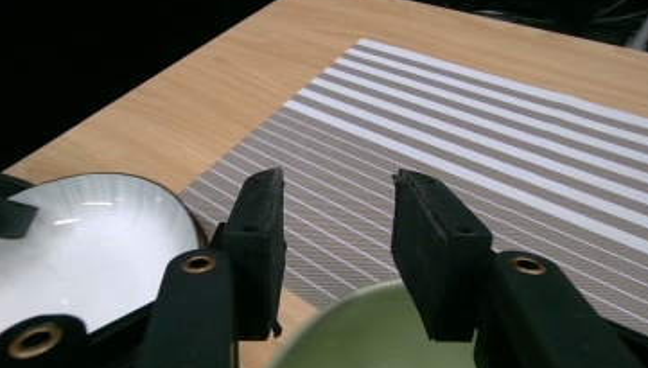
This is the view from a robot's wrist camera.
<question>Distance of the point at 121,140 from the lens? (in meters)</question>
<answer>I'd estimate 0.359 meters.</answer>
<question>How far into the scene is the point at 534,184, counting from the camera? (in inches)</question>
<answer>Roughly 11.9 inches.</answer>
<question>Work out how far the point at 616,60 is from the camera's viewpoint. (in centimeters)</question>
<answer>Somewhere near 40.8 centimeters.</answer>
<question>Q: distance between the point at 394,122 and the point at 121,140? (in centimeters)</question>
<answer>approx 25.4 centimeters</answer>
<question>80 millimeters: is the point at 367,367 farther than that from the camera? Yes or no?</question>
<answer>Yes</answer>
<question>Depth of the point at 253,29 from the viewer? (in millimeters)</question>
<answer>Roughly 490 millimeters from the viewpoint.</answer>
